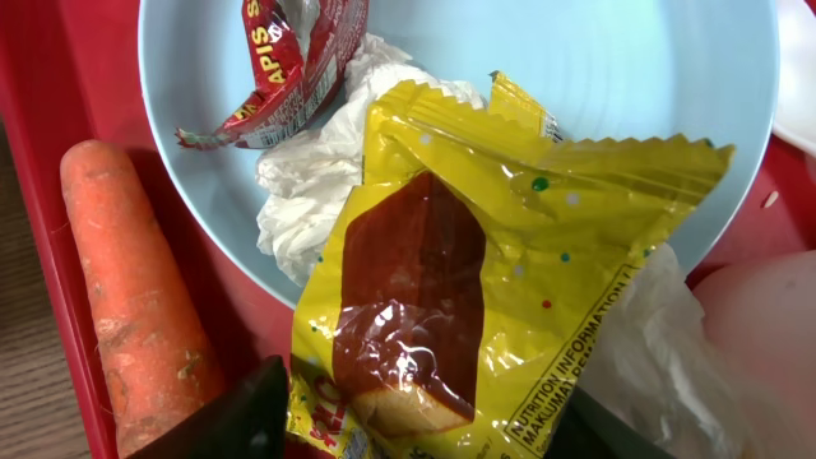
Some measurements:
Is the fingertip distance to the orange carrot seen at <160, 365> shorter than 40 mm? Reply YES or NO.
NO
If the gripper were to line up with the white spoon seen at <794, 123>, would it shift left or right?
right
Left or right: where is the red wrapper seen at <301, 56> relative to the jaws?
left
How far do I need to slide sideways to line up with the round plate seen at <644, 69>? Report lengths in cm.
right: 8.0
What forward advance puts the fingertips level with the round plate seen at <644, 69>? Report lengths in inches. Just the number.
3.1
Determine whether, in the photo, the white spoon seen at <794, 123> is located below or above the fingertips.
above
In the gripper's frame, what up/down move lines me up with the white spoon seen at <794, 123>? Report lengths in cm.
up: 4.5
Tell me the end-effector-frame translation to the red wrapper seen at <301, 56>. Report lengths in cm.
left: 2.2, then up: 6.7, then forward: 2.4
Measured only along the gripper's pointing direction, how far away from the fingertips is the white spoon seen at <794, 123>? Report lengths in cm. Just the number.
6.4
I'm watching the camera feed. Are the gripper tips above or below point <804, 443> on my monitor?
above
